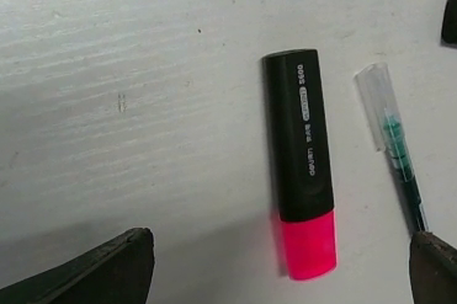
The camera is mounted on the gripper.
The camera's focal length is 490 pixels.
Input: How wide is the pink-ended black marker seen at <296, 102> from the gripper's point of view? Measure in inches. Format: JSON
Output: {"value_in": 1}
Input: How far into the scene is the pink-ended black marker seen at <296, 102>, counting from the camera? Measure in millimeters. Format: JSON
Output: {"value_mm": 200}
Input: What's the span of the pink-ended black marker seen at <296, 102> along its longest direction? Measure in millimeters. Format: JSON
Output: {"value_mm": 104}
